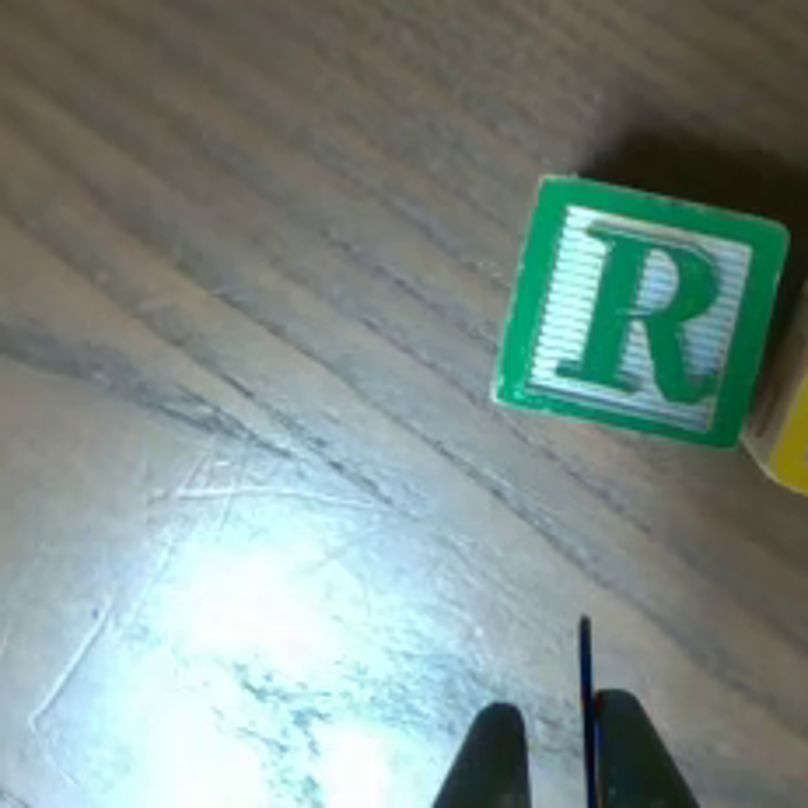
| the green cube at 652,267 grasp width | 3.0 centimeters |
